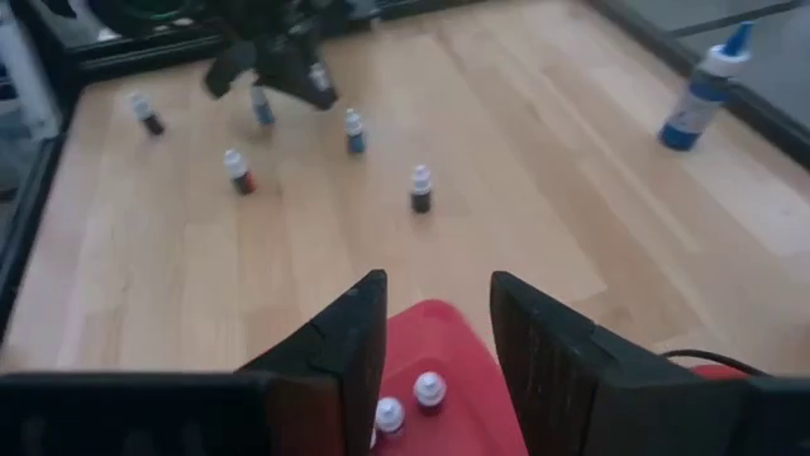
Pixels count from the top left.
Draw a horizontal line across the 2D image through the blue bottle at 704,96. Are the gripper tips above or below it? Below.
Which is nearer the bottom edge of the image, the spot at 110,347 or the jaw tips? The spot at 110,347.
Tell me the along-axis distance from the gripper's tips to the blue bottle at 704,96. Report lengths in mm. 282 mm.
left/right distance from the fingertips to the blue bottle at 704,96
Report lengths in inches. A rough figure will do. 10 in right.
